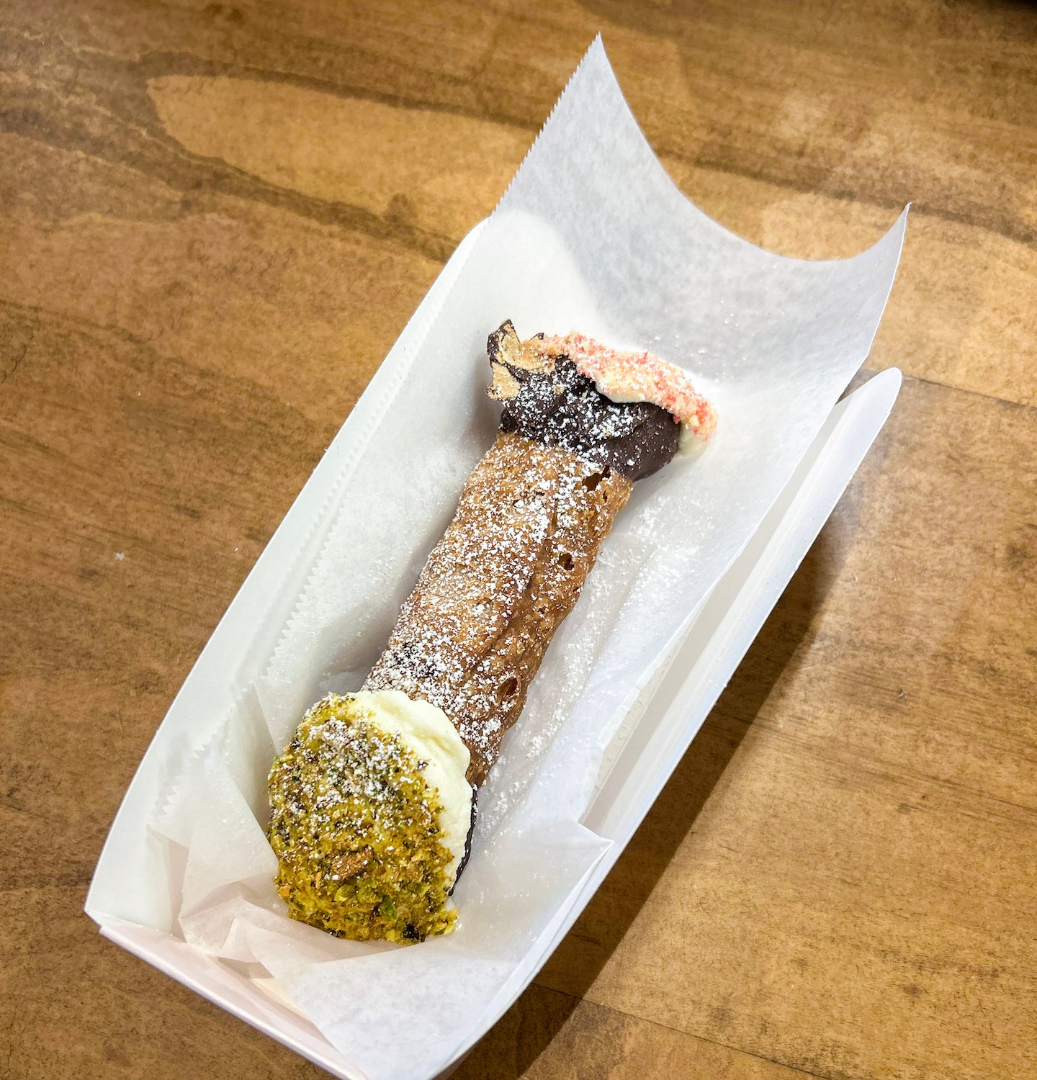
the chopped pistachio coating at (356,829)_width: 0.033m.
3D distance between the cannoli at (471,637) and the chopped pistachio coating at (356,829): 0.043m.
the cannoli at (471,637) end-to-end length: 0.130m.
max dimension of the pink candy crumb topping at (639,381): 0.040m.
the chopped pistachio coating at (356,829) length: 0.047m.
